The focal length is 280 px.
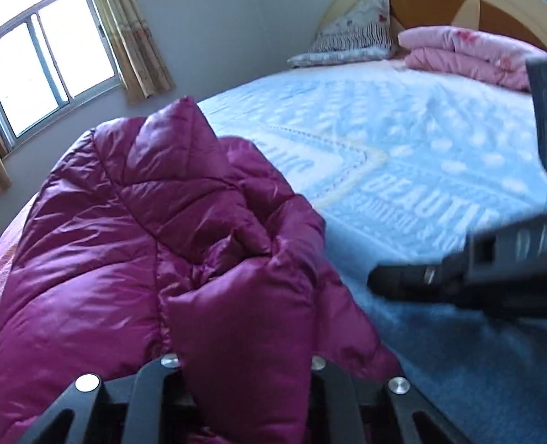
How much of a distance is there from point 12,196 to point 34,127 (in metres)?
0.526

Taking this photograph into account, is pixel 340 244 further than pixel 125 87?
No

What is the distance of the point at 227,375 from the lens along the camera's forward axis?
6.5cm

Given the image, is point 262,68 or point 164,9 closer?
point 164,9

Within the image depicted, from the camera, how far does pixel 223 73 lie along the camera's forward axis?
1.948 meters

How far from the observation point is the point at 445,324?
0.449ft

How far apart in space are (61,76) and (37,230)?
210.5 cm

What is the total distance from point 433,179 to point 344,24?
1411 mm

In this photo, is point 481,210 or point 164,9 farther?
point 164,9

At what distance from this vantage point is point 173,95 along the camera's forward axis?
181.9 cm

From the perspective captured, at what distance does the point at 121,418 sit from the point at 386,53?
136.5 centimetres

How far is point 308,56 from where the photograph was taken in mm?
1247

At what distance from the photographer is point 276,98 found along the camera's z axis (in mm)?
766

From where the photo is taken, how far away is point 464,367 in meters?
0.111

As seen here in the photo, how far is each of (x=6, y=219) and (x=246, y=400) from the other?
7.534 feet

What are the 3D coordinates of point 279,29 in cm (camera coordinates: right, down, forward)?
(9.4, -154.2, 185.2)

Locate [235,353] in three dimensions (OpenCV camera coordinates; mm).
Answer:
(-10, 34, 67)

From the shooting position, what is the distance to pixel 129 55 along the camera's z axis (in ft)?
4.761

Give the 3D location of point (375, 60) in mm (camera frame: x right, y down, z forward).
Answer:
(468, -716, 1024)

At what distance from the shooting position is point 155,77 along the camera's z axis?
1632 mm

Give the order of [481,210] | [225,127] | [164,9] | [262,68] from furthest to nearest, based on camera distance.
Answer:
1. [262,68]
2. [164,9]
3. [225,127]
4. [481,210]

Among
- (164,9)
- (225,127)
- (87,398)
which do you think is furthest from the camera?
(164,9)

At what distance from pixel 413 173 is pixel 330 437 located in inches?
11.31
